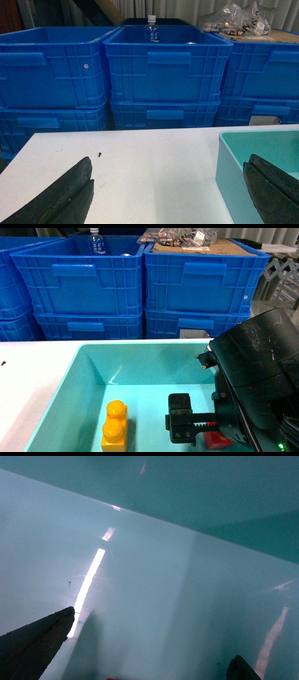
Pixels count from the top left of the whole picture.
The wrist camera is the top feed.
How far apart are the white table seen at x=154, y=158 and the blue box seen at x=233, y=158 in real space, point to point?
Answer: As the crow flies, the white table seen at x=154, y=158 to the blue box seen at x=233, y=158 is 20 cm.
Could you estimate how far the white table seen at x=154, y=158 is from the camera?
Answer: The white table seen at x=154, y=158 appears at a camera distance of 42 cm.
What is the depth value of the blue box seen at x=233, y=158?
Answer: The depth of the blue box seen at x=233, y=158 is 26 cm.
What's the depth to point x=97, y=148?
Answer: Along the camera's viewing axis, point x=97, y=148 is 45 cm out.
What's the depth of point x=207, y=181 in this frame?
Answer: From the lens, point x=207, y=181 is about 37 cm away.
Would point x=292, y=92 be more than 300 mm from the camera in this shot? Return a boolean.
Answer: True
